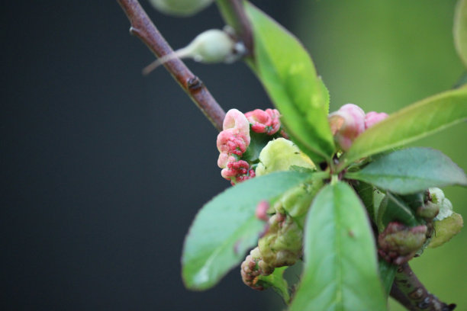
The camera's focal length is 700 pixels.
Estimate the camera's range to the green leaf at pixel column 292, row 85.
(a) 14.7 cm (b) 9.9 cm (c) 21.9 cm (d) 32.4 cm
c
